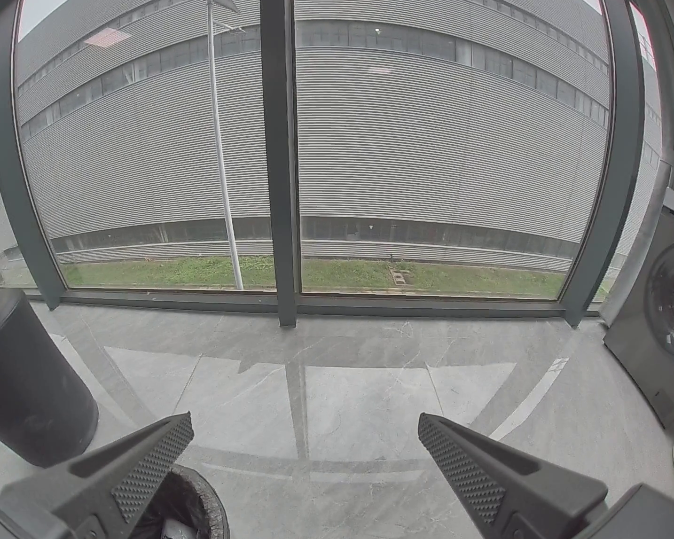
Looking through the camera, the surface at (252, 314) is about 1022mm away.
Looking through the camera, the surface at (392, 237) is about 917mm away.
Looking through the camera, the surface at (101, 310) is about 960mm away.
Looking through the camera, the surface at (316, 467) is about 494mm away.
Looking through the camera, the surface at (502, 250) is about 957mm away.
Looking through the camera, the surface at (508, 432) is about 570mm away.
